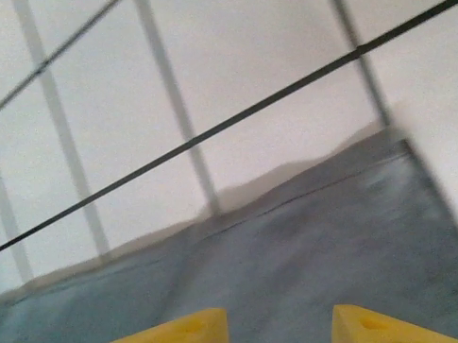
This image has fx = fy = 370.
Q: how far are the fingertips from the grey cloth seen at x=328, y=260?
87 millimetres.
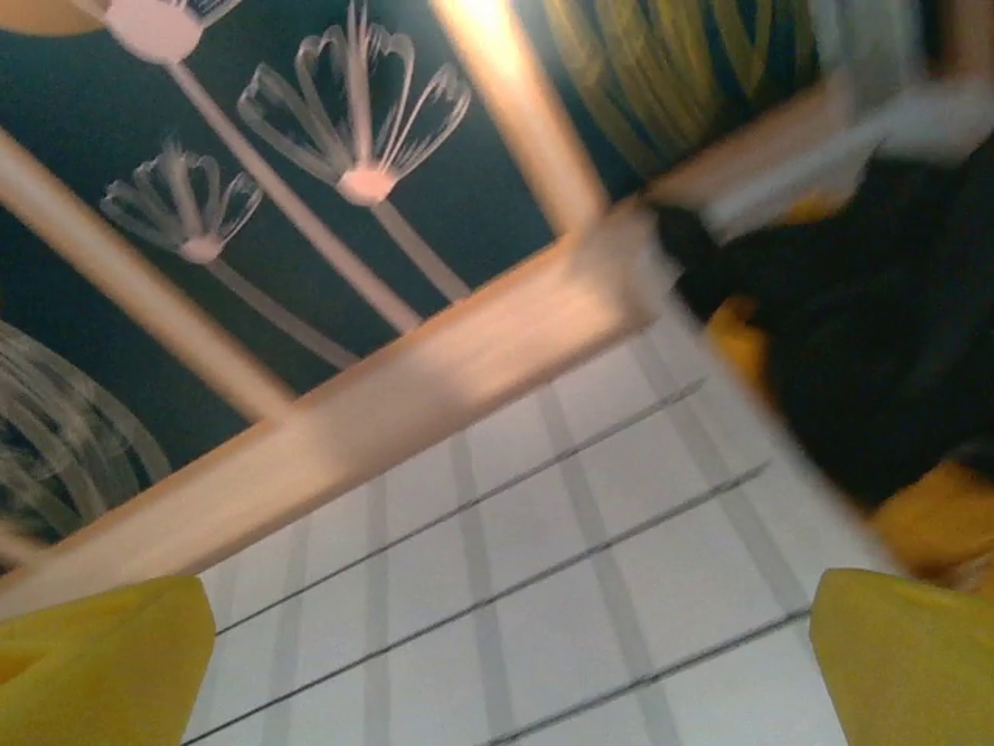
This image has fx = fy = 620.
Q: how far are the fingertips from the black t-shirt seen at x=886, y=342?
279 millimetres.
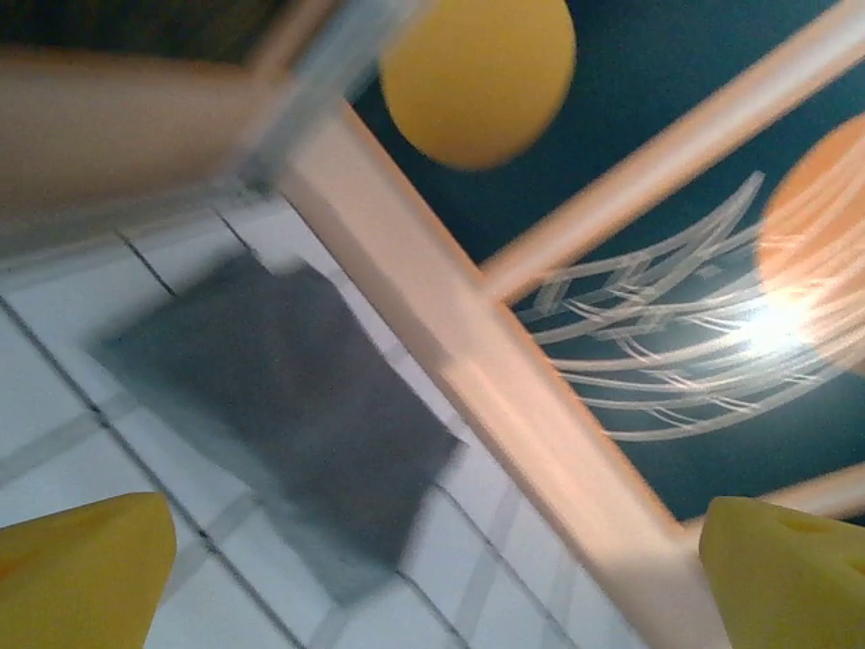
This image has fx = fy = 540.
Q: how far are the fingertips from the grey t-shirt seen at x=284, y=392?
313 millimetres.
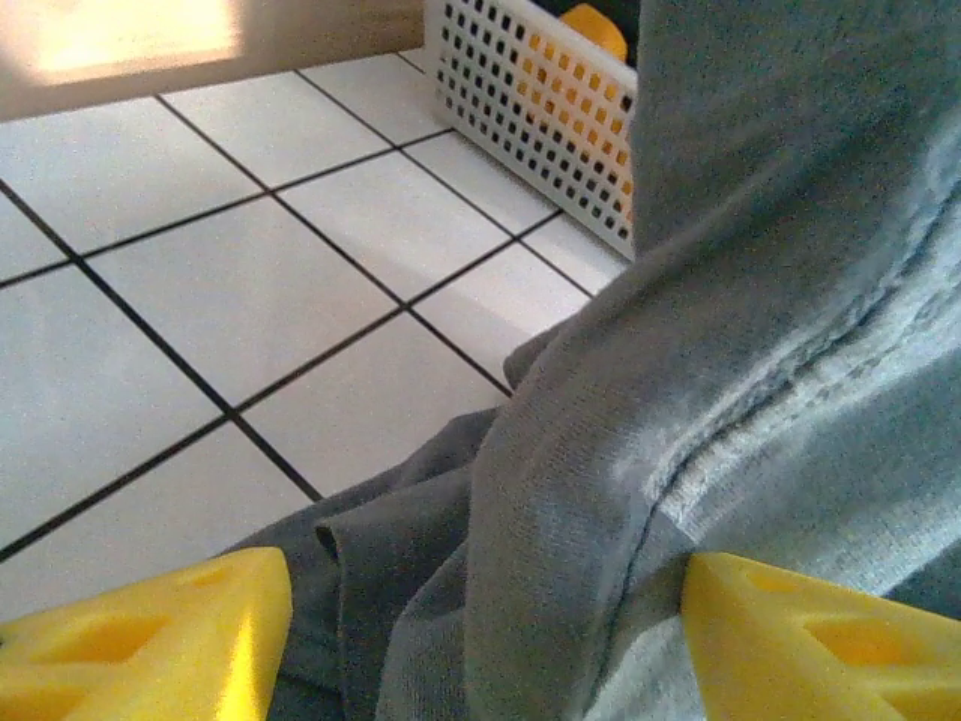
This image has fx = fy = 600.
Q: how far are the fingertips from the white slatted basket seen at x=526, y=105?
318 millimetres.
